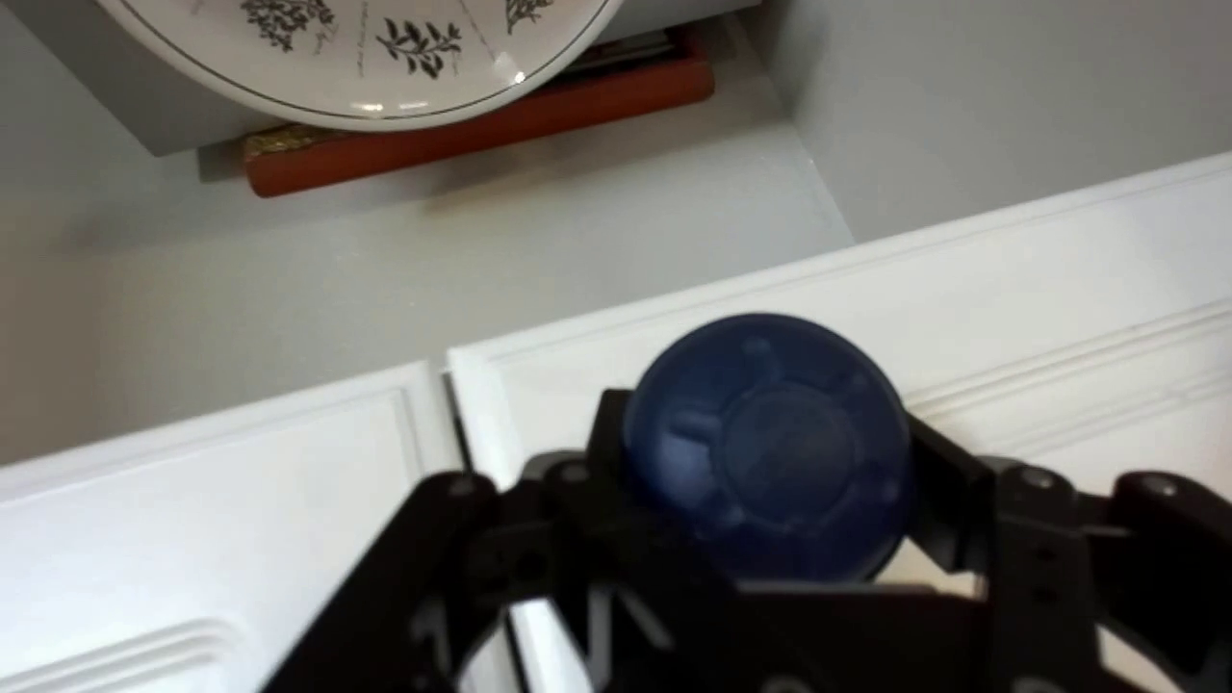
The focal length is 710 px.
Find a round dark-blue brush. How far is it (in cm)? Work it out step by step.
Pixel: (761, 372)
Endpoints: (622, 438), (911, 455)
Size in pixels = sqrt((911 - 622)^2 + (455 - 438)^2) = 289 px
Real size: about 5.4 cm
Distance = focal length * real size / size in pixels = 710 * 5.4 / 289 = 13.3 cm
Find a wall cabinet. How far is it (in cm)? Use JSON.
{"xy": [1039, 261], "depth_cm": 24.8}
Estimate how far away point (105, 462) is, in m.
0.20
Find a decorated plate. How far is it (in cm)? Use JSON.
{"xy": [413, 86], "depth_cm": 53.9}
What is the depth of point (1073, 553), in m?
0.09
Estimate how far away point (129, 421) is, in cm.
56.6
